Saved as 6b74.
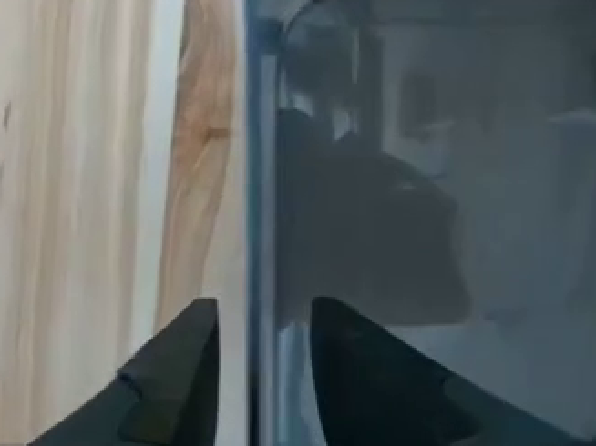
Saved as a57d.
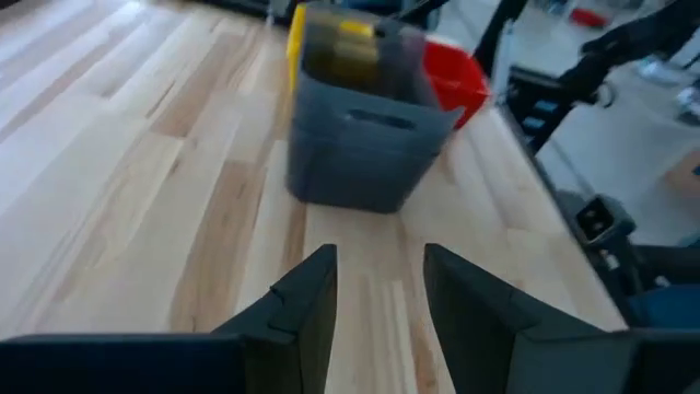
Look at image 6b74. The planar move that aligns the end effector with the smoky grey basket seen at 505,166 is 7.0 centimetres to the right and 1.5 centimetres up.
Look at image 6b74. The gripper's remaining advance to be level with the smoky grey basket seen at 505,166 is 6.4 centimetres.
